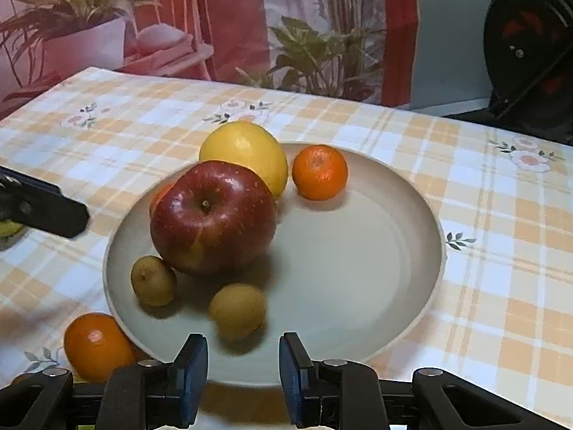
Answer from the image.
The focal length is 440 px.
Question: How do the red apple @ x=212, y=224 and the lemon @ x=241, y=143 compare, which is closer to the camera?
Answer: The red apple.

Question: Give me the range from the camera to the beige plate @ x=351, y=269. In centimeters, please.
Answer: 24.8 cm.

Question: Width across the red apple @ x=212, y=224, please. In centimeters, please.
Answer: 6.7 cm.

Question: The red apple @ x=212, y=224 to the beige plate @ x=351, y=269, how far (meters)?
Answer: 0.089 m.

